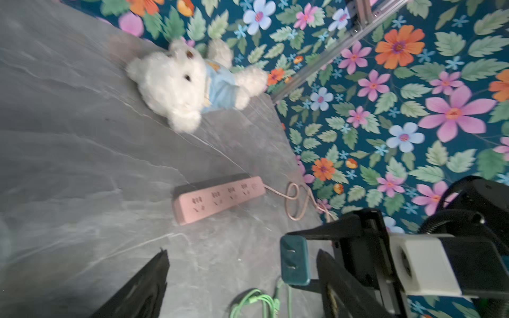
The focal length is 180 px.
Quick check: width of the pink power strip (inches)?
1.7

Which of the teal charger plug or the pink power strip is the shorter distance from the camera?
teal charger plug

